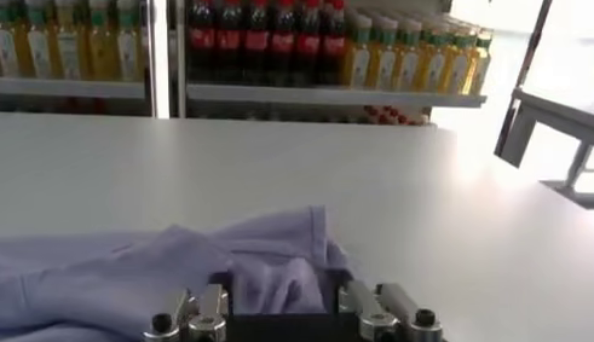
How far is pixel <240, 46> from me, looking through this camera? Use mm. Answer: 1073 mm.
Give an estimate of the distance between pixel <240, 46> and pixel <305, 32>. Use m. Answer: 0.177 m.
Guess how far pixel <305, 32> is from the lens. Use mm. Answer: 1080 mm.
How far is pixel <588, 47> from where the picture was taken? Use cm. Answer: 195.5 cm.
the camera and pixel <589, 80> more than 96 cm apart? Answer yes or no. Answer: Yes.
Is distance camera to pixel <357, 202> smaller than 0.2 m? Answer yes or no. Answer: No.
